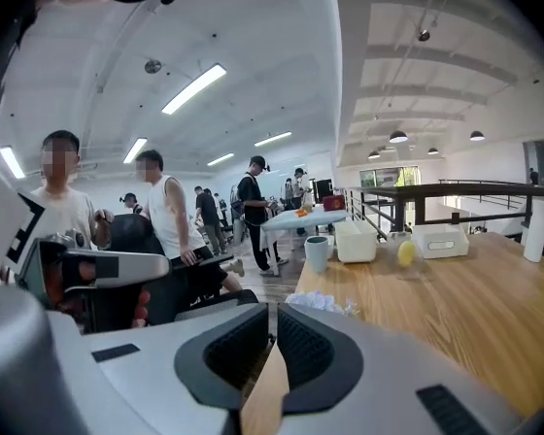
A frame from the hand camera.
the spot at (x=227, y=296) z distance from camera:
92 centimeters
depth order the spot at (x=361, y=107) vs the spot at (x=192, y=150) - farther:
the spot at (x=192, y=150)
depth to the spot at (x=202, y=311):
42 centimeters
true distance the spot at (x=361, y=107) to the spot at (x=227, y=296):
593 centimeters
the spot at (x=384, y=261) z distance from camera:
47 centimeters
the spot at (x=139, y=194) camera range:
358 centimeters
the spot at (x=199, y=106) depth (from camera):
298 centimeters
